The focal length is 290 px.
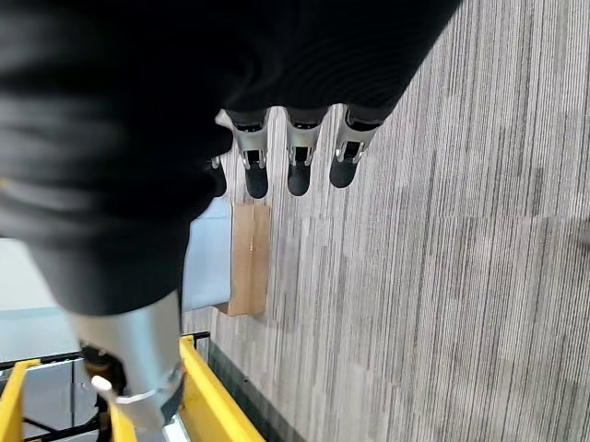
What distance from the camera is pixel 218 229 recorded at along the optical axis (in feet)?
3.40

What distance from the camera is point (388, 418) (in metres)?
0.72

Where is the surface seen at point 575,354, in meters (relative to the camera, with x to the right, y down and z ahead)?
(0.453, 0.185, 0.441)

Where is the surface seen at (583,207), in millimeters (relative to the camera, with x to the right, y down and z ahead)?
(450, -41, 429)

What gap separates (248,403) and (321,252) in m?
0.85

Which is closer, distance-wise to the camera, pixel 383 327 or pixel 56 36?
pixel 56 36

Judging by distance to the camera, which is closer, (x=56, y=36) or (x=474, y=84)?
(x=56, y=36)

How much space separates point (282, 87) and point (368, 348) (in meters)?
0.79

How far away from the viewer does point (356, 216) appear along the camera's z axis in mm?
766

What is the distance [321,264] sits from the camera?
883mm

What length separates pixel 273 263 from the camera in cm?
109.0

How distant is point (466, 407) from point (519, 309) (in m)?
0.23

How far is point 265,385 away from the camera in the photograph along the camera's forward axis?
1163 mm

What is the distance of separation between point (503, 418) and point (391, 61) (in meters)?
0.69

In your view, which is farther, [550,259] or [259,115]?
[550,259]

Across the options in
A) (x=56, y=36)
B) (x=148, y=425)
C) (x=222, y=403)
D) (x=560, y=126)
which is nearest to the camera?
(x=56, y=36)

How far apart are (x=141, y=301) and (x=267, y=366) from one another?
3.919ft

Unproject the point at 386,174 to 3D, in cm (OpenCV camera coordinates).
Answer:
(24.8, -14.2, 68.3)

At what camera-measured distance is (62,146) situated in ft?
0.15

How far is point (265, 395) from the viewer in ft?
3.85

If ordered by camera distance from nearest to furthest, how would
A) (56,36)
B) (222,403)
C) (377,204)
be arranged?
(56,36) → (377,204) → (222,403)

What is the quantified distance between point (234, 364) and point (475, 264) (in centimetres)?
115.4

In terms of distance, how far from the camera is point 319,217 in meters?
0.88
